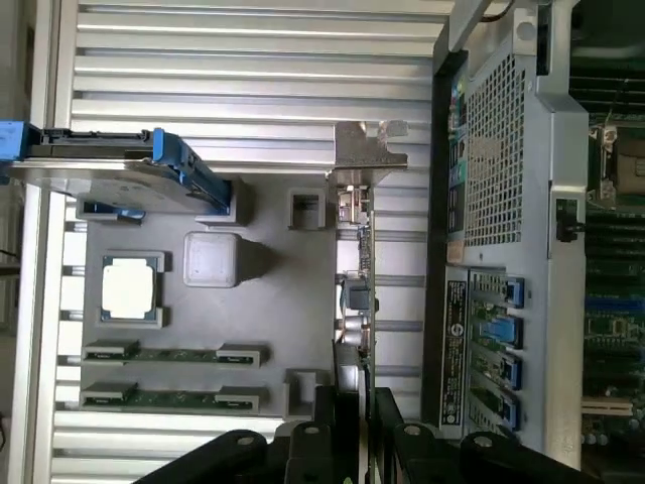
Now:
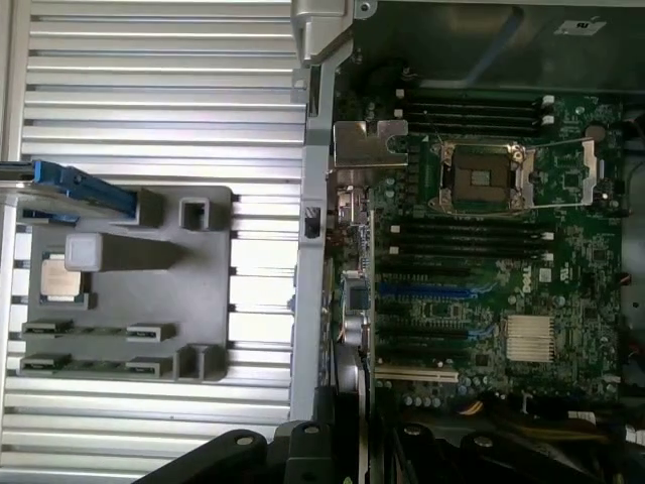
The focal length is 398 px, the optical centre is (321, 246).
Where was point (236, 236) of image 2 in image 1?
[339, 236]
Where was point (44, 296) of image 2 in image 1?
[107, 312]
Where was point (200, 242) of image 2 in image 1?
[299, 244]
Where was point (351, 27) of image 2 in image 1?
out of view
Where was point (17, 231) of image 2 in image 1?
[66, 229]
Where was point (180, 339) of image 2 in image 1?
[277, 363]
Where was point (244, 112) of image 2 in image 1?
[350, 85]
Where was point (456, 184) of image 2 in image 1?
[618, 174]
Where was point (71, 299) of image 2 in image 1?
[140, 316]
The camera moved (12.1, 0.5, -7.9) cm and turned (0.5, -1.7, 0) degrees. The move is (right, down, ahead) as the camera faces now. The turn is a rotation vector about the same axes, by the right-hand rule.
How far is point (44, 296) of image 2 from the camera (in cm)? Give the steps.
In image 1: (107, 312)
Lens distortion: small
With the camera's turn undone = (107, 312) rotated by (-0.5, 1.7, 0) degrees = (122, 315)
Parallax in x = 122 - 44 = 78 px
Pixels from centre = 122 - 321 = -199 px
Depth = (focal length * move right - pixels from centre * move ahead) / parallax = (398 * 12.1 - (-199) * (-7.9)) / 78 = (4815.8 - 1572.1) / 78 = 3243.7 / 78 = 41.6 cm
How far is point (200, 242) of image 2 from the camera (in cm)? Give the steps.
In image 1: (299, 244)
Lens distortion: small
With the camera's turn undone = (299, 244) rotated by (-0.5, 1.7, 0) degrees = (311, 247)
Parallax in x = 311 - 200 = 111 px
Pixels from centre = 311 - 321 = -10 px
Depth = (focal length * move right - pixels from centre * move ahead) / parallax = (398 * 12.1 - (-10) * (-7.9)) / 111 = (4815.8 - 79) / 111 = 4736.8 / 111 = 42.7 cm
